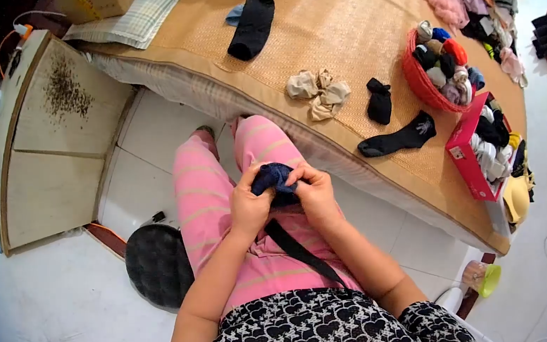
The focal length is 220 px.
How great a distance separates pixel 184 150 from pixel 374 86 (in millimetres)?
493

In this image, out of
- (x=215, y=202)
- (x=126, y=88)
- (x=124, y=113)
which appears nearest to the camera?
(x=215, y=202)

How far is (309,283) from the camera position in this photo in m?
0.319

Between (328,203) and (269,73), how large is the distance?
1.123ft

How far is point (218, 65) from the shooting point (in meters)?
0.474

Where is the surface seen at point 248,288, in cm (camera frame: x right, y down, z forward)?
(-4.5, 19.7, 32.7)

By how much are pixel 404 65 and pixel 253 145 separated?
0.502 meters

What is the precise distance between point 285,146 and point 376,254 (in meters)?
0.280

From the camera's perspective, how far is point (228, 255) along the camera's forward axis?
0.341m

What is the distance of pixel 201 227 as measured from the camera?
0.415m

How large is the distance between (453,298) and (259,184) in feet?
5.291

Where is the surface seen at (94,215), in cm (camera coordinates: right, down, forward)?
(-96.6, 22.1, 84.9)

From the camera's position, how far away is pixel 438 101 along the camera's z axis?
43.5cm

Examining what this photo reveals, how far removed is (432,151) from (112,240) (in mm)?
1417

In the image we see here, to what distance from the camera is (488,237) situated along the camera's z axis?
47.0 centimetres

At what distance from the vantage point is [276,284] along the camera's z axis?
0.319 m

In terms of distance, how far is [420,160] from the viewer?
494 millimetres

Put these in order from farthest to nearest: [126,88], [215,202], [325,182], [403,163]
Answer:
[126,88] → [403,163] → [215,202] → [325,182]

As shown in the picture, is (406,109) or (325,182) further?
(406,109)

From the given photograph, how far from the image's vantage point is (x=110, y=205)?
903mm

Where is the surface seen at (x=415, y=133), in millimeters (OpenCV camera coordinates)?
(386, -109, 498)

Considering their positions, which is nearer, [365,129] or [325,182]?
[325,182]
